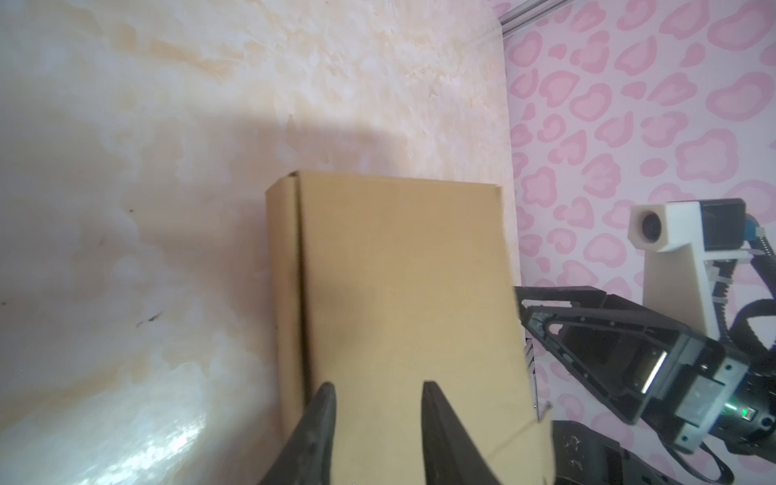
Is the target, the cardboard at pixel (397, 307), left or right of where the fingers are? right
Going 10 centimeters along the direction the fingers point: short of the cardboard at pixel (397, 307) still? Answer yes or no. no
